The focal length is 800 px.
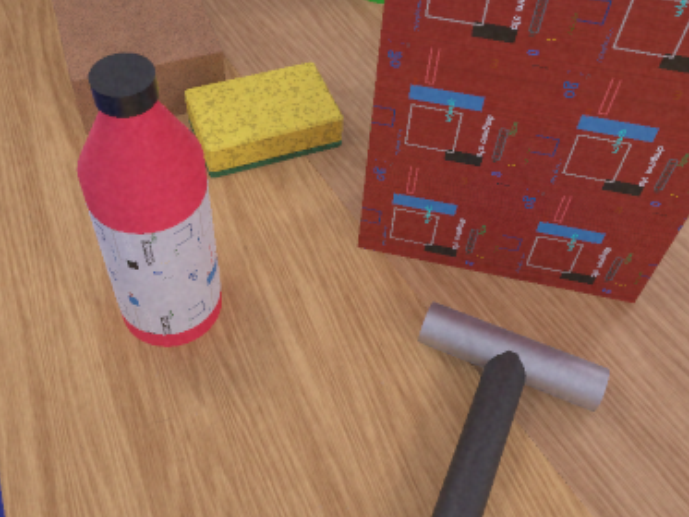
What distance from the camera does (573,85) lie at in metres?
0.40

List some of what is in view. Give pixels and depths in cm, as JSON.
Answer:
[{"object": "bottle", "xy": [150, 205], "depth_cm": 38.5}, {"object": "sponge", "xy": [263, 119], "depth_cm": 56.8}, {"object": "hammer", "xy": [459, 514], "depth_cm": 41.9}]

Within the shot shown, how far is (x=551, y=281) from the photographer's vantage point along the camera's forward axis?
52.9cm

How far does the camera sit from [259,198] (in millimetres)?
566

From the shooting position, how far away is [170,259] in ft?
1.39

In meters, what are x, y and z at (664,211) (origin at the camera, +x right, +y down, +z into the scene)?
(0.181, -0.027, 0.455)

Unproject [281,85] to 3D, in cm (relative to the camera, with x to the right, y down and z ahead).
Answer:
(-4.7, -13.0, 58.9)

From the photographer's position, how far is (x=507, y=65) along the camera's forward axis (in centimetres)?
39.5

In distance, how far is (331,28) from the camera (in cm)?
67.9

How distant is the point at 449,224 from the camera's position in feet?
1.65

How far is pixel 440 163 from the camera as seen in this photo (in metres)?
0.46
